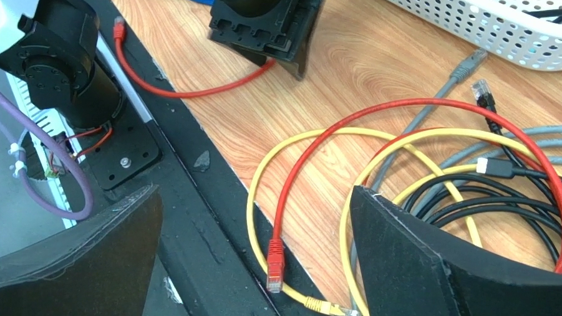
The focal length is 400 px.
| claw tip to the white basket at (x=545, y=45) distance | 31.6 centimeters |
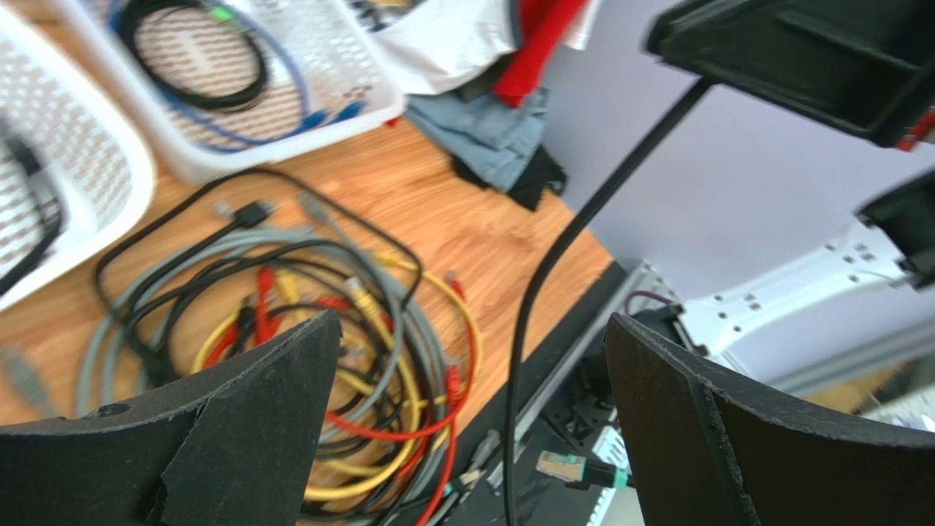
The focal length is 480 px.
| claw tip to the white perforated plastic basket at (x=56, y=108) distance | 38.5 centimeters |
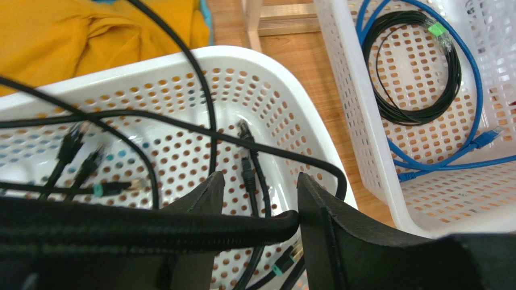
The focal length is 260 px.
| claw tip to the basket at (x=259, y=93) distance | 12.4 centimeters |
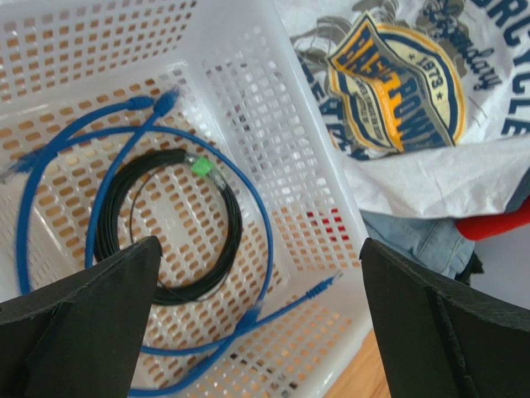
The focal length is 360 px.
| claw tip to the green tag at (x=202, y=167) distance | 20.7 centimeters |
